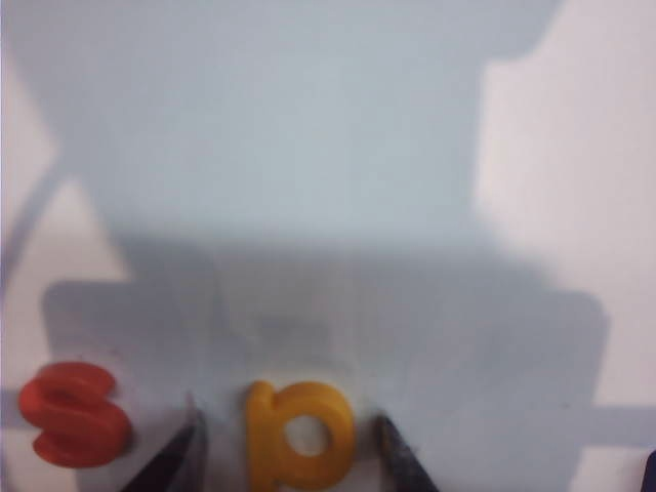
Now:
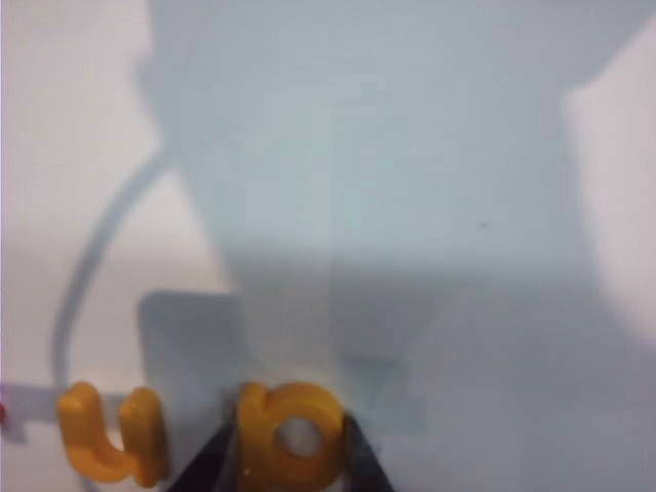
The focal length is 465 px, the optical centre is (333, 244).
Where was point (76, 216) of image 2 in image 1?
out of view
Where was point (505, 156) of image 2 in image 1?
out of view
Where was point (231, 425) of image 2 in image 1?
on the gripper
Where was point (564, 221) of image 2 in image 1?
out of view
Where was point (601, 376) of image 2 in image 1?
out of view
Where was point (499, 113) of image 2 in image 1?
out of view
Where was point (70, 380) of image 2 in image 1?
out of view
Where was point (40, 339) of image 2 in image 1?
out of view
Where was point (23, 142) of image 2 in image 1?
out of view
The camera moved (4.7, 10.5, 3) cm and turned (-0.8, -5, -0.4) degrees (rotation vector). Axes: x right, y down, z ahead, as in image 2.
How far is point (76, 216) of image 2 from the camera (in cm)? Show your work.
In image 1: out of view, so can't triangulate
Depth by eye ≈ 9.2 cm
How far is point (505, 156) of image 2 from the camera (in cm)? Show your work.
In image 1: out of view, so can't triangulate
Depth by eye ≈ 7.9 cm
